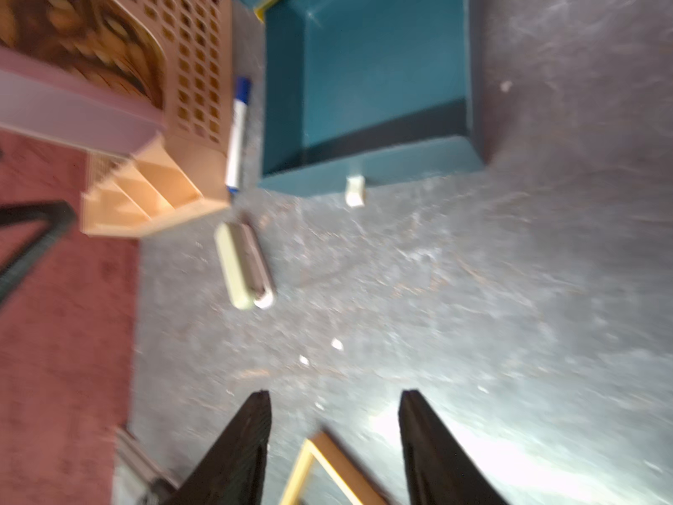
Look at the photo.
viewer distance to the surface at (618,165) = 168 mm
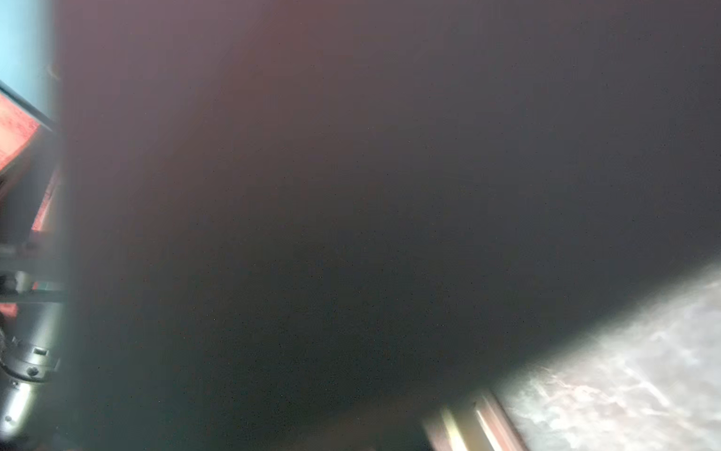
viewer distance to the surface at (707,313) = 108 mm
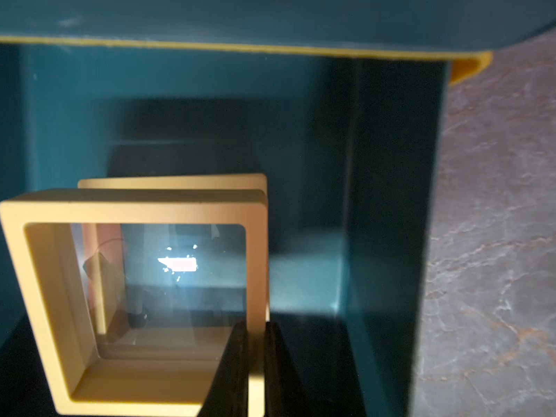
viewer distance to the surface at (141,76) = 116 mm
